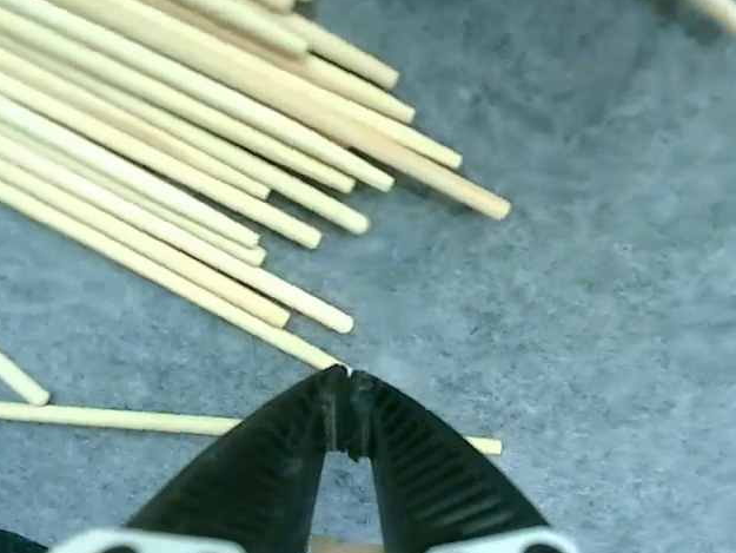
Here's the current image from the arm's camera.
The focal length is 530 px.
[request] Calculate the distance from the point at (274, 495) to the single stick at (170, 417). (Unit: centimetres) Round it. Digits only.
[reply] 10
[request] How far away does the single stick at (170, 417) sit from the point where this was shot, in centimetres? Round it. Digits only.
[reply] 17
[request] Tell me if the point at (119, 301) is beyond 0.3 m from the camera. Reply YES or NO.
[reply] NO
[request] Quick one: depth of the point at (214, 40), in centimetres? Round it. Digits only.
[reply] 13
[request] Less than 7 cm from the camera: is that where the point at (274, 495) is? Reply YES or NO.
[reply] NO
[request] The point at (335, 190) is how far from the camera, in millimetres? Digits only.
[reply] 144
